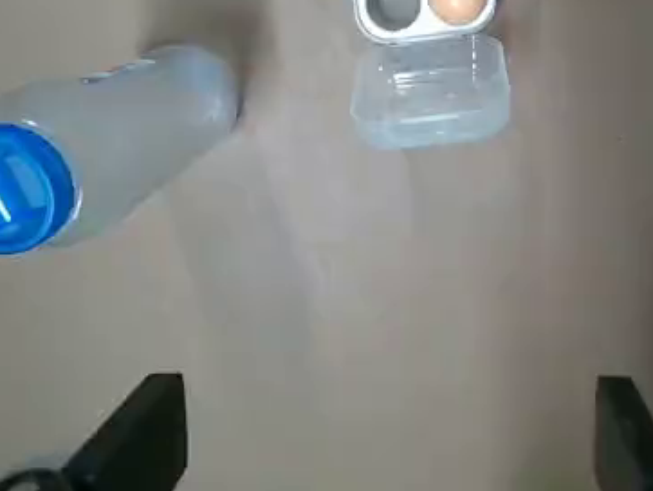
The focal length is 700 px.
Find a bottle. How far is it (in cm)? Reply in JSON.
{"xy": [58, 157], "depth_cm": 33.0}
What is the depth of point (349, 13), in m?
0.54
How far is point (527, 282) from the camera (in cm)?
59.1
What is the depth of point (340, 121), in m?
0.56
